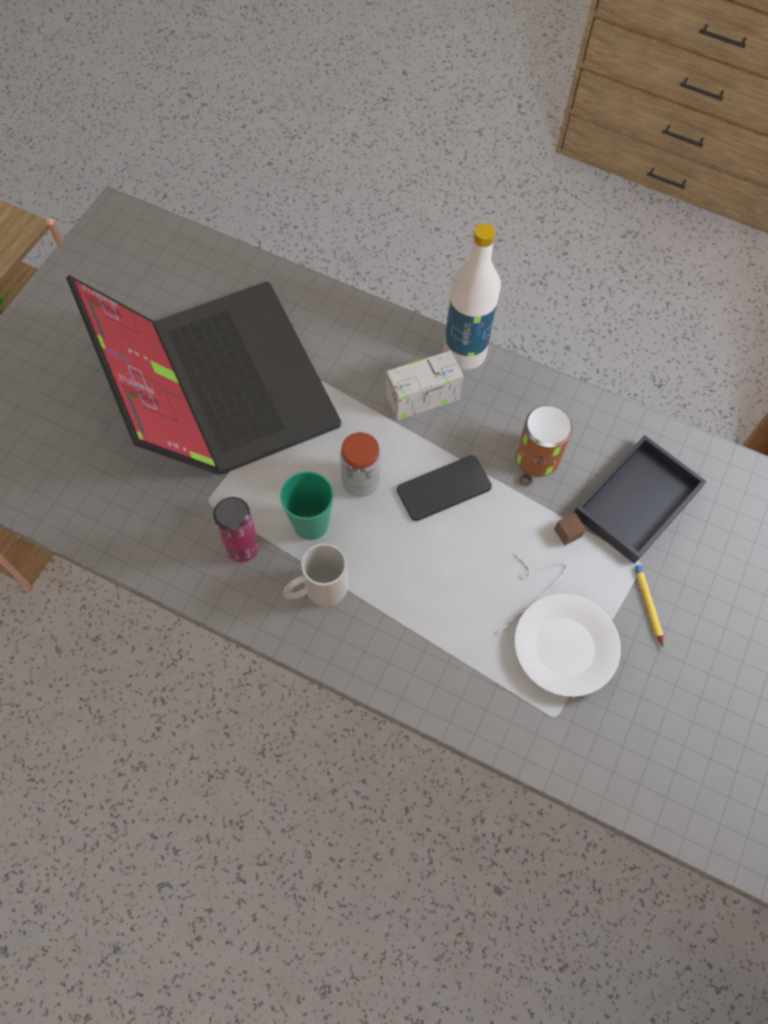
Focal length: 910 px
Depth of the can located at column 543, row 440 from the viewer?
around 1.40 meters

Work out how far pixel column 473, row 316 is from the camera's viewpoint.
around 1.44 meters

camera to pixel column 267, row 44 distance pls
around 3.21 meters

Distance of pixel column 614, row 974 from the lens?
around 2.00 meters

how far away is the tray located at column 639, row 498 from the camera in this shot
around 1.48 meters

camera to pixel column 298, row 402 distance pls
around 1.53 meters

What is the distance between the camera and the bottle located at column 473, row 302?
around 1.41 meters

